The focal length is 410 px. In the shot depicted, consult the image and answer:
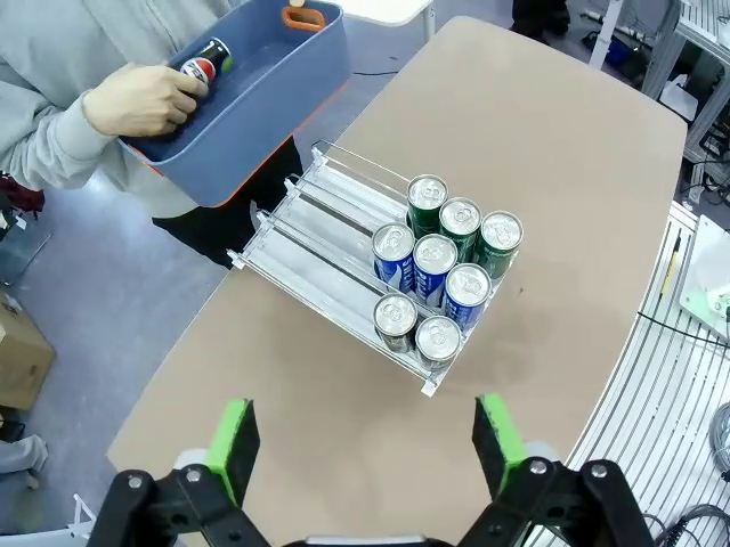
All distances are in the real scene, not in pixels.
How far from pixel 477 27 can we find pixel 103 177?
213.7cm

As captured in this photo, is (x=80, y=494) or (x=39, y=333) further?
(x=39, y=333)

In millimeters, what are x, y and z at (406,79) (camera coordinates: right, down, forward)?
(79, -399, 763)

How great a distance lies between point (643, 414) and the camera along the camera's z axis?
1.994ft

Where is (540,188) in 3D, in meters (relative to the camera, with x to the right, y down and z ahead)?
(0.291, -0.149, 0.641)

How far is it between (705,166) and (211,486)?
7.302 feet

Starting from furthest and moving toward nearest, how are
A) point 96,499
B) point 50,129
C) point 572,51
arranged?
point 572,51, point 96,499, point 50,129

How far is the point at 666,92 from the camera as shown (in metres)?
1.40

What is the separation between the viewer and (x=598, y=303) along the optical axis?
1.848 ft

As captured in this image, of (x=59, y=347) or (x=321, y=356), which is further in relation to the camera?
(x=59, y=347)

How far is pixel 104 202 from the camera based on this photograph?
75.34 inches

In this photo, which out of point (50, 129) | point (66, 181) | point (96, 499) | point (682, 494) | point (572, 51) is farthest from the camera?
point (572, 51)

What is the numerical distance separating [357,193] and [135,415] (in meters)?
0.53

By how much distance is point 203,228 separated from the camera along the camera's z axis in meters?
0.77

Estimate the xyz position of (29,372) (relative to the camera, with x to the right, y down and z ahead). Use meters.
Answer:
(-1.634, 0.461, 1.461)

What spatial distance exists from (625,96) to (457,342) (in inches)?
27.04

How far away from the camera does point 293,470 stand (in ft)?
1.76

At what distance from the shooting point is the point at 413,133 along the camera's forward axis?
0.71m

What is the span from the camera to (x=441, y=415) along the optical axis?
541 millimetres

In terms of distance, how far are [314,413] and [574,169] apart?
1.943ft

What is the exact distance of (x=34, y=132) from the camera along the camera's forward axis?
0.39 metres

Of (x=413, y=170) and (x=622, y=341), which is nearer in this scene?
(x=622, y=341)

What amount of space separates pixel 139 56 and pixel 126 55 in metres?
0.02
